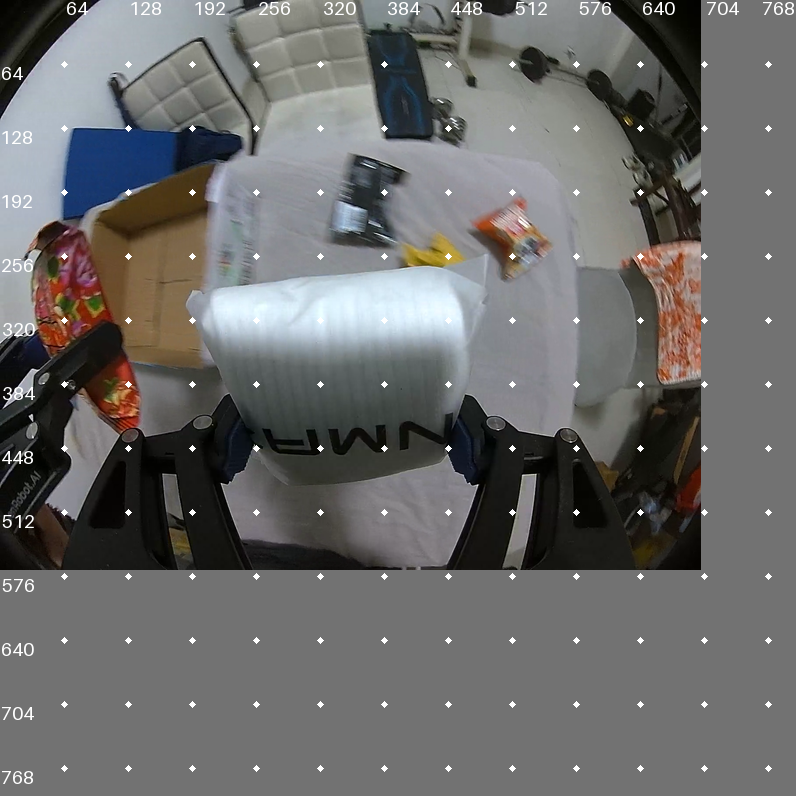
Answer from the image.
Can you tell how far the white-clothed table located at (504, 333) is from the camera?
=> about 31.9 cm
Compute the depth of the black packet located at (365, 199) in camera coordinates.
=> about 34.7 cm
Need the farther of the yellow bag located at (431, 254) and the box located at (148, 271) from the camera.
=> the box
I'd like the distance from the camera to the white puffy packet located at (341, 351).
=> about 7.4 cm
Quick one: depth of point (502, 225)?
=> about 31.1 cm
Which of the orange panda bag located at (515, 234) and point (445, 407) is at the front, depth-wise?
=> point (445, 407)
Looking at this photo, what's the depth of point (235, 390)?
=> about 7.8 cm
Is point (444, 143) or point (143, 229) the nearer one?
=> point (143, 229)
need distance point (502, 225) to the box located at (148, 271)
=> about 60.6 cm
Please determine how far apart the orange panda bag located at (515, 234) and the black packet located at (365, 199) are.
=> about 21.2 cm
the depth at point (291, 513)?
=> about 33.1 cm
